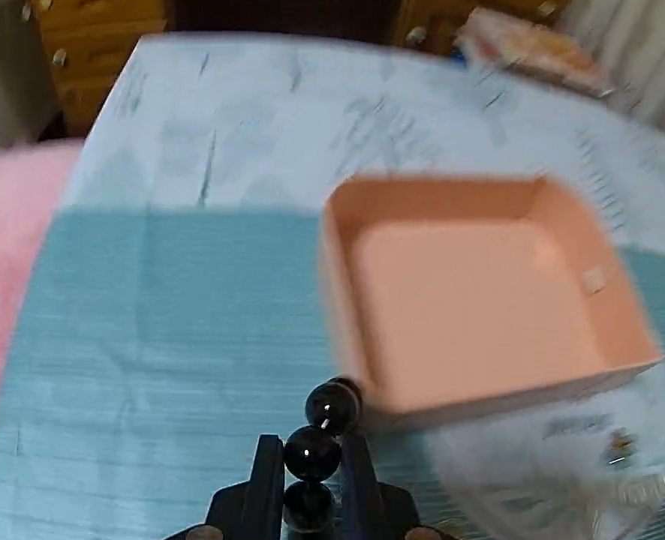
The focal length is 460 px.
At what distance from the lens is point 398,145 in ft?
1.090

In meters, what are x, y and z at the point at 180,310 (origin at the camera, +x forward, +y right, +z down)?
(0.238, -0.081, 0.021)

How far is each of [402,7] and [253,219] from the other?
2.701 ft

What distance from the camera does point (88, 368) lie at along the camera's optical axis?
8.36 inches

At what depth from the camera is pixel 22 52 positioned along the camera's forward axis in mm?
874

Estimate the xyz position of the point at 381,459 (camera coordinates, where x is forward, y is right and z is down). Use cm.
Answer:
(21.0, 2.5, 9.1)

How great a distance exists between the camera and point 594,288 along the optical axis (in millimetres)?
266

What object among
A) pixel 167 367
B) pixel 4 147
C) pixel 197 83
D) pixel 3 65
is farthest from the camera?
pixel 4 147

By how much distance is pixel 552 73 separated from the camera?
680 mm

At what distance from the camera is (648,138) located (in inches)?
17.17

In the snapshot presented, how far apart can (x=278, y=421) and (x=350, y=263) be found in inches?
3.92

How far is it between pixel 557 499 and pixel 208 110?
0.347 m

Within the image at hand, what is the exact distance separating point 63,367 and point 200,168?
155 millimetres

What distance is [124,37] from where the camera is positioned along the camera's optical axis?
2.927 feet

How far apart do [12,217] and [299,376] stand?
376 millimetres

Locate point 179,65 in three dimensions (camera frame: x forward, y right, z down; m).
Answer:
(0.357, -0.127, -0.181)

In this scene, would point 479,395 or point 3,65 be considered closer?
point 479,395

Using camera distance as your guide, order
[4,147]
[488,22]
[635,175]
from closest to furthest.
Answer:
[635,175], [488,22], [4,147]

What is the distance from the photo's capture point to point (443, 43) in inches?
36.74

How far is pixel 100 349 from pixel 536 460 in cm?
24.3

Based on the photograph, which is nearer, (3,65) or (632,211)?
(632,211)

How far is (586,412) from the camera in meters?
0.240
